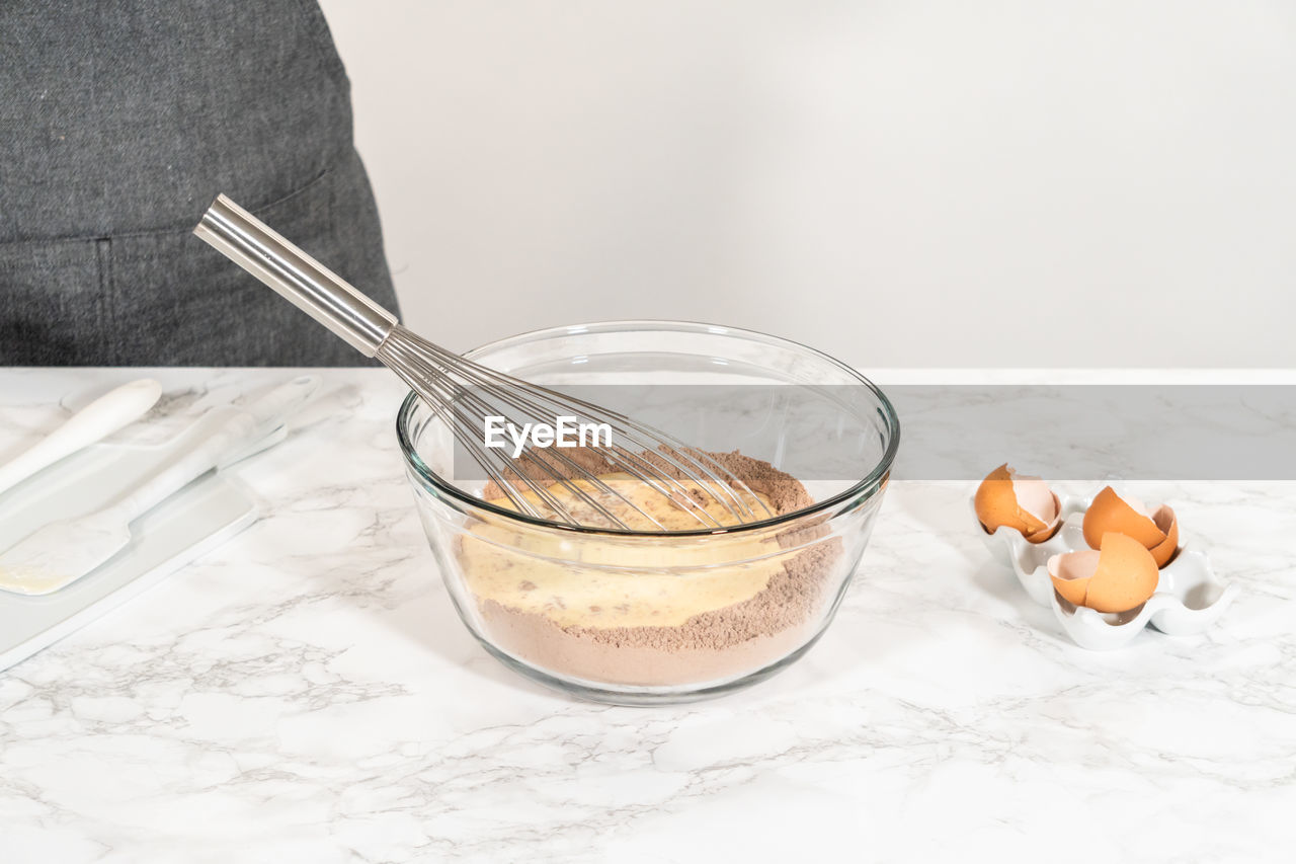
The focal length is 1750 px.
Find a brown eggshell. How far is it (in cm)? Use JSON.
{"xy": [1107, 575], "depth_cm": 89.2}
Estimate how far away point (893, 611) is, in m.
0.945
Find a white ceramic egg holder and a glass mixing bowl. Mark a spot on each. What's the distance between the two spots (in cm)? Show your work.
White ceramic egg holder: pixel (1112, 629), depth: about 89.2 cm
Glass mixing bowl: pixel (657, 573), depth: about 81.4 cm
Gap in the image plane: about 23.4 cm
Depth gap = 89.2 - 81.4 = 7.8 cm
Distance = sqrt(gap in the image plane^2 + depth gap^2) = sqrt(23.4^2 + 7.8^2) = 24.7 cm
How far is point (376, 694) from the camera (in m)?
0.882
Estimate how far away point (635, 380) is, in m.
1.044
